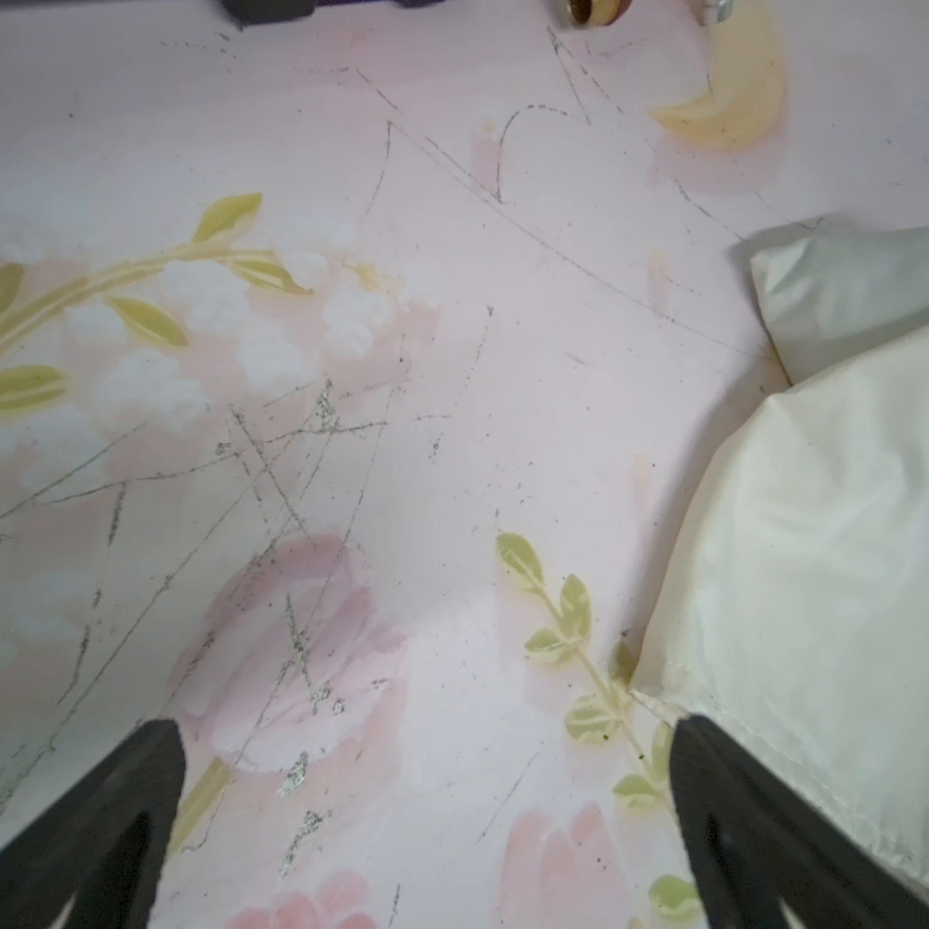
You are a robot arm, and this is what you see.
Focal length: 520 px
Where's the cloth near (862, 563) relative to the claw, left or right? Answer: For the cloth, it's right.
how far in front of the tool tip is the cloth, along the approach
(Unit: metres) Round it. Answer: The cloth is 0.15 m ahead.
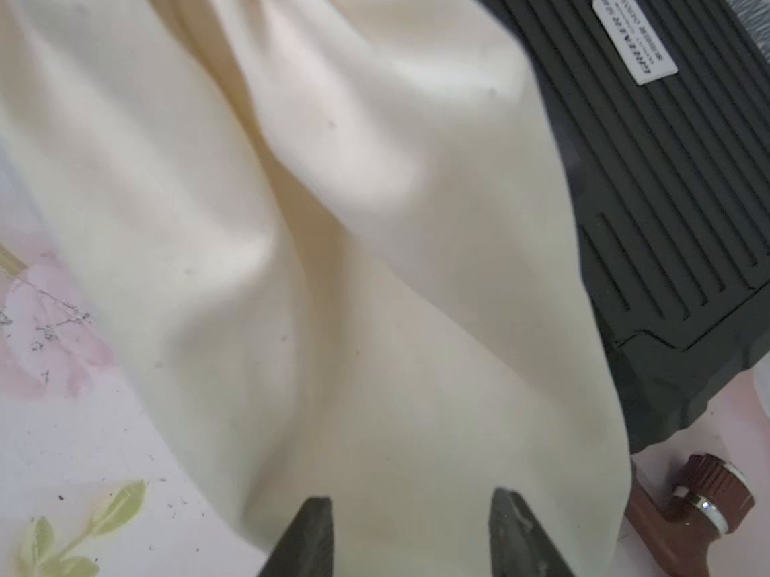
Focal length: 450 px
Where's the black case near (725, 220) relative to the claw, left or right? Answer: For the black case, it's right.
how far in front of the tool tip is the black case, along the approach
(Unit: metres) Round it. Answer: The black case is 0.20 m ahead.
